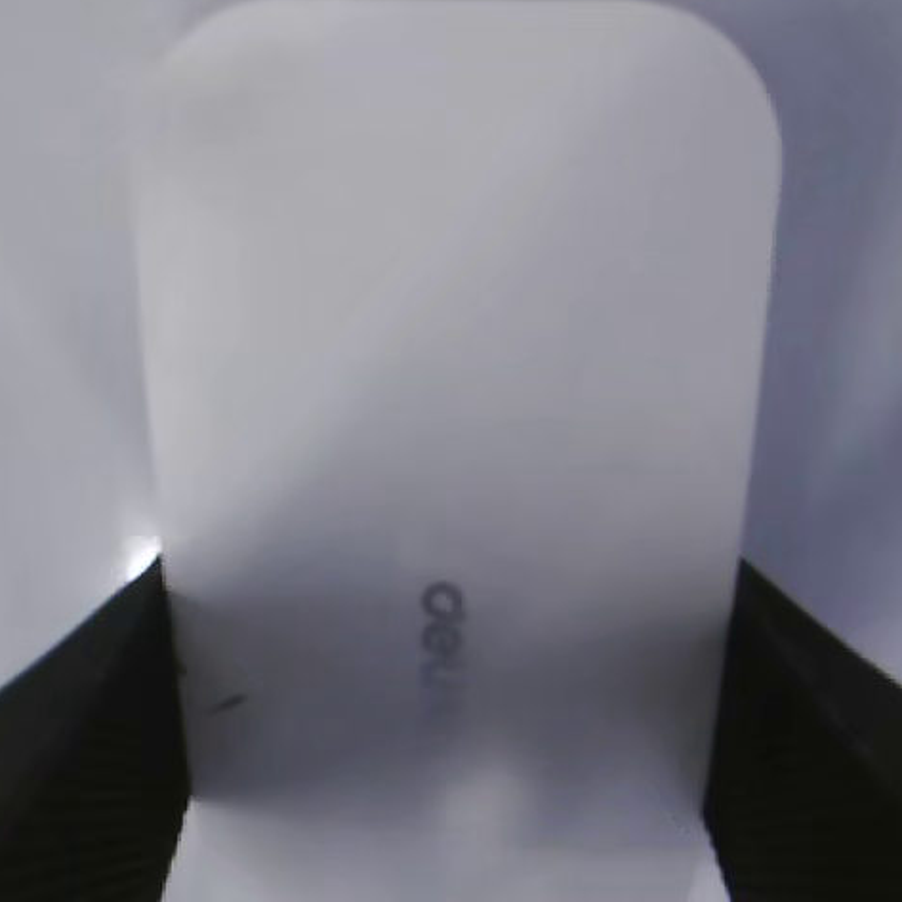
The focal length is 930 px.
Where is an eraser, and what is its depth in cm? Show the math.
Position in the image: (458, 328)
Endpoints: (155, 450), (752, 450)
Size in the image = 752 - 155 = 597 px
Real size ≈ 6.2 cm
Depth = focal length × real size / size in the image = 930 × 6.2 / 597 = 9.7 cm
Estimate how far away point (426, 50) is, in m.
0.09
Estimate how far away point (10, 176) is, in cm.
11.9
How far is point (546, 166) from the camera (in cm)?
9.0
